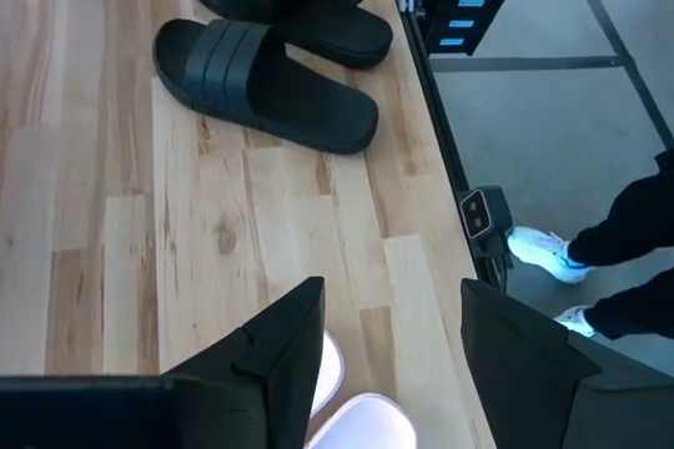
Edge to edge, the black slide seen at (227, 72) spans 10.1 cm.
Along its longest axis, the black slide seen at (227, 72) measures 25.3 cm.
